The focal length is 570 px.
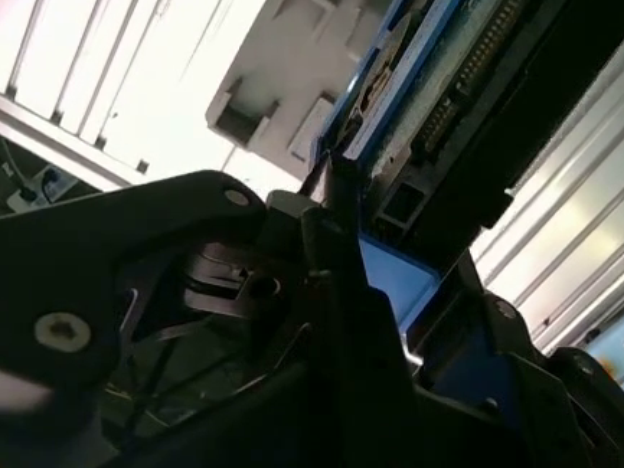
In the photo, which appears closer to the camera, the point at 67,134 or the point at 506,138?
the point at 506,138

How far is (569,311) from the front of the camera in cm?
53.2

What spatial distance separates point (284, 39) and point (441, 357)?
14.14 inches

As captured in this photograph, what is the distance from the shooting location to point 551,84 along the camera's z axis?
0.113 meters

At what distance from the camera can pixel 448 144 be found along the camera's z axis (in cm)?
12.3

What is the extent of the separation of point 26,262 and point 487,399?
3.12 inches

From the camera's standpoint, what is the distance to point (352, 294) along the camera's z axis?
0.317 feet

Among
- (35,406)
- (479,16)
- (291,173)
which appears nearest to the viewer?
(35,406)

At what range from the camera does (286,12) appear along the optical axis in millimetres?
426

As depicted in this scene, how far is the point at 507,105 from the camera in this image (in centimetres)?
11.6

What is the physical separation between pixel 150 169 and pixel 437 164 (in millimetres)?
424

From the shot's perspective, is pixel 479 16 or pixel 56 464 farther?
pixel 479 16

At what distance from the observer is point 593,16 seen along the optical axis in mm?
106

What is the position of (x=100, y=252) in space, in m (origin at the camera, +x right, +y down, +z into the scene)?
(-0.031, 0.003, 0.086)

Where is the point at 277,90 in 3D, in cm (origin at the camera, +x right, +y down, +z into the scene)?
(-2.7, -11.3, 45.5)

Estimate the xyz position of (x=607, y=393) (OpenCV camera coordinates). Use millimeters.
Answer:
(60, 33, 111)

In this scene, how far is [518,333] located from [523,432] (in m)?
0.036

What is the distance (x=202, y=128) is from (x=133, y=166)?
0.075 metres

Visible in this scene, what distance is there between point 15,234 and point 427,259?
8.5 cm

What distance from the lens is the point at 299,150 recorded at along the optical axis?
469 mm

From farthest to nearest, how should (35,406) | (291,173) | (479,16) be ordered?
1. (291,173)
2. (479,16)
3. (35,406)

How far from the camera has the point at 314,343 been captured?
0.091 metres

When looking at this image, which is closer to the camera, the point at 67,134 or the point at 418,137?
the point at 418,137
